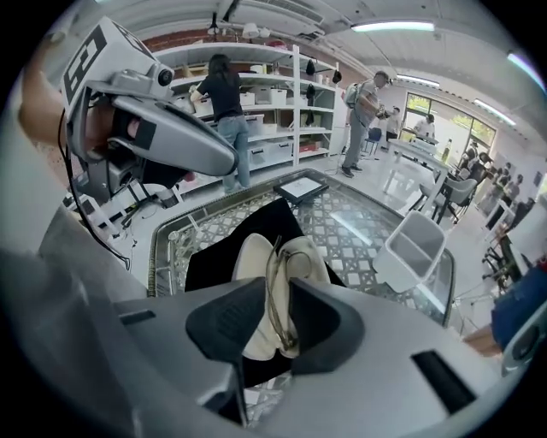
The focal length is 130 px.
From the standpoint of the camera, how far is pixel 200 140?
0.073 metres

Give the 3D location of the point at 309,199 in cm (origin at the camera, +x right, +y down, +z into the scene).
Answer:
(9.8, -4.8, 38.4)

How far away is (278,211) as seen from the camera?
25.8 cm

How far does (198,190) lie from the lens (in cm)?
174.0

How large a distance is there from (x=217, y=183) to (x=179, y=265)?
6.123 feet

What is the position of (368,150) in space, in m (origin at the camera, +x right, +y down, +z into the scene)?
(2.791, -2.008, 3.207)

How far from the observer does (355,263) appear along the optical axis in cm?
23.0

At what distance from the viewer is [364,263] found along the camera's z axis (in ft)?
0.739

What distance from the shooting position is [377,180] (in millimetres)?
1922

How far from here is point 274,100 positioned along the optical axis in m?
1.415

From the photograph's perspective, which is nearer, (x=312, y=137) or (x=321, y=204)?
(x=321, y=204)

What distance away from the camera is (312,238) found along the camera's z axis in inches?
11.16

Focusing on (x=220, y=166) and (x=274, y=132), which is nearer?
(x=220, y=166)

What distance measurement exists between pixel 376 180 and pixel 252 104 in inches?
91.63

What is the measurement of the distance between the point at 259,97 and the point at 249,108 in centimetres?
23.7

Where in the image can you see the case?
(249, 256)

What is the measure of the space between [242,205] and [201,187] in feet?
5.941

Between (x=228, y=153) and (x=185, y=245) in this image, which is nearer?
(x=228, y=153)
